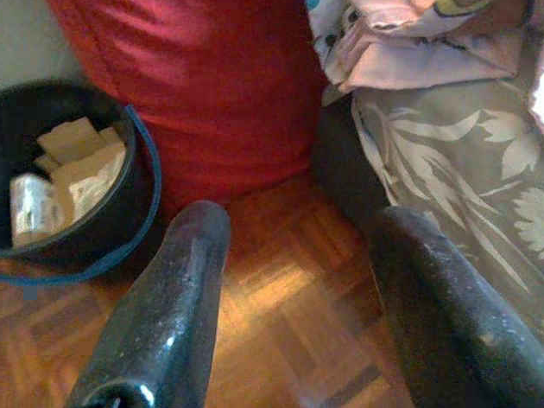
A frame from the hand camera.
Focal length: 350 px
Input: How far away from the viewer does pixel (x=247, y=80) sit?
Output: 547 mm
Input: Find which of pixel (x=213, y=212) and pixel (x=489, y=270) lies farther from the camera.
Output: pixel (x=489, y=270)
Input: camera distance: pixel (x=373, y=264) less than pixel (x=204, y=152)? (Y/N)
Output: Y
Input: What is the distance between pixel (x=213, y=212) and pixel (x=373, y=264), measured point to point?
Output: 49 mm
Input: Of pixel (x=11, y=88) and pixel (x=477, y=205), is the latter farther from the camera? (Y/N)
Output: N
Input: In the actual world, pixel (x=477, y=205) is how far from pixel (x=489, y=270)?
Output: 87 mm
